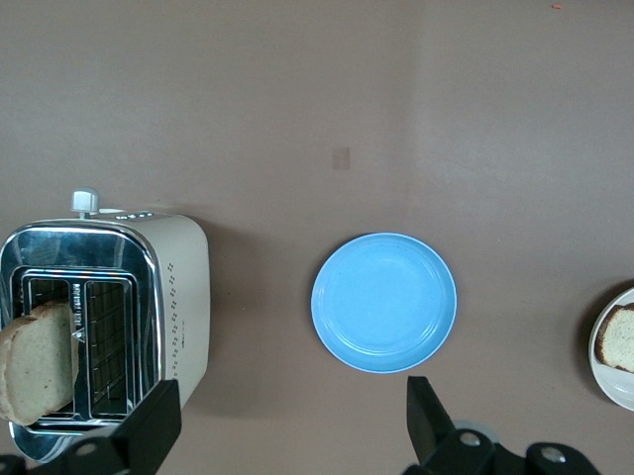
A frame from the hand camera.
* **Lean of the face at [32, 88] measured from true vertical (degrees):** 90°
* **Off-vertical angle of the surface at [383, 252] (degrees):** 77°
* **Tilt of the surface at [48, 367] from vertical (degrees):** 12°
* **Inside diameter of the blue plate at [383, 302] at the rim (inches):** 7.3 inches
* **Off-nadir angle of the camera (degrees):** 7°
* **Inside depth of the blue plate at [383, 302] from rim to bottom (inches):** 0.6 inches
